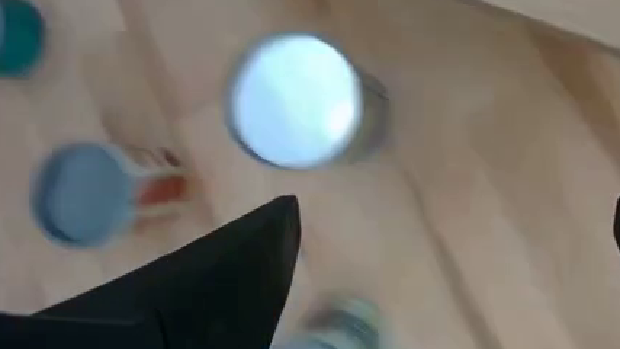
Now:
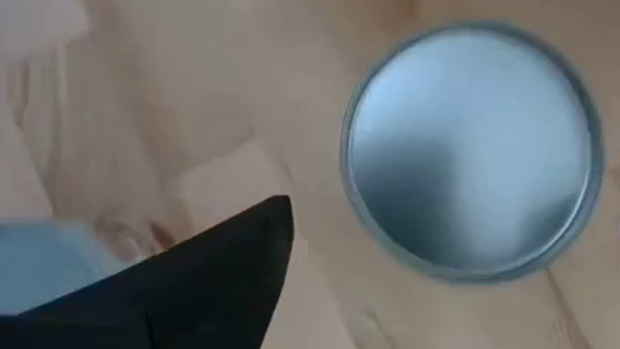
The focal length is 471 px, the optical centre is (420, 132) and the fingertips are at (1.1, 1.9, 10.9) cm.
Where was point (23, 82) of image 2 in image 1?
[87, 58]
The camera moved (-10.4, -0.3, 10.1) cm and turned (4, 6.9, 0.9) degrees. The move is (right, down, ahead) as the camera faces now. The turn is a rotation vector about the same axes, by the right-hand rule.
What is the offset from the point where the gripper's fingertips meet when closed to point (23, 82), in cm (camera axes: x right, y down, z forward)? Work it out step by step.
In image 1: (87, 58)
Lens distortion: small, but there's too little parallax to triangulate reliably
Depth by eye ≈ 21.1 cm
Right of the camera ≈ -18.0 cm
Down from the camera ≈ -2.3 cm
Offset = (right, down, depth) - fingertips = (-18.0, -2.3, 21.1) - (1.1, 1.9, 10.9) = (-19.1, -4.2, 10.2) cm
If I closed now, would that point be between the fingertips? no
